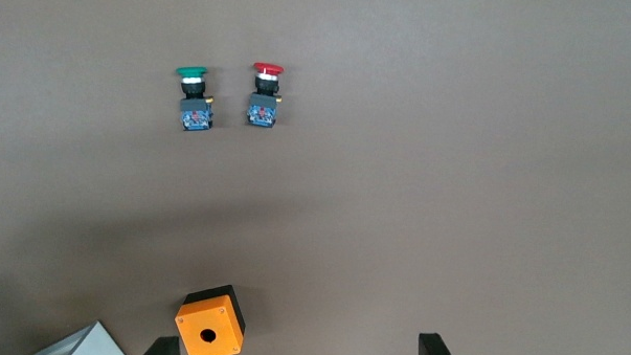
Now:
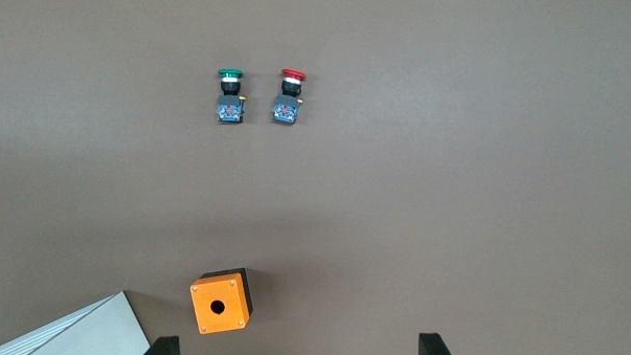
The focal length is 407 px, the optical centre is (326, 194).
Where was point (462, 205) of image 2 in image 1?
[463, 201]
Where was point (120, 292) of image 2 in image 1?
[97, 323]
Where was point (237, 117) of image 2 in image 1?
[205, 124]
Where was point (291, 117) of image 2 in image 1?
[270, 120]
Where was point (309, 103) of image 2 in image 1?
[289, 99]
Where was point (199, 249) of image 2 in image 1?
[179, 270]
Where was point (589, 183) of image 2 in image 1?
[596, 169]
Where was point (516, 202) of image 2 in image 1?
[520, 194]
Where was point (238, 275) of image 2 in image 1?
[226, 299]
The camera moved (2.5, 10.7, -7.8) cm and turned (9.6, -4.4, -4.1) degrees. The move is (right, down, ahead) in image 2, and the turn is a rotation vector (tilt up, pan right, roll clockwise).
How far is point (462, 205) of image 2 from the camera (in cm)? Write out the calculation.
Same point in image 1: (463, 201)
Lens distortion: small
With the camera's turn undone = (463, 201) rotated by (-9.6, 4.4, 4.1) degrees = (499, 283)
Disparity in y = 283 - 205 = 78 px
Pixels from centre = 283 - 194 = 89 px
Depth = (focal length * move down - pixels from centre * move ahead) / disparity = (407 * 10.7 - 89 * (-7.8)) / 78 = (4354.9 - (-694.2)) / 78 = 5049.1 / 78 = 64.7 cm
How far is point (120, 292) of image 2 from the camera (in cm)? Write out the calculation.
Same point in image 1: (97, 323)
Lens distortion: small
With the camera's turn undone = (97, 323) rotated by (-9.6, 4.4, 4.1) degrees = (112, 379)
Disparity in y = 379 - 292 = 87 px
Pixels from centre = 379 - 194 = 185 px
Depth = (focal length * move down - pixels from centre * move ahead) / disparity = (407 * 10.7 - 185 * (-7.8)) / 87 = (4354.9 - (-1443)) / 87 = 5797.9 / 87 = 66.6 cm
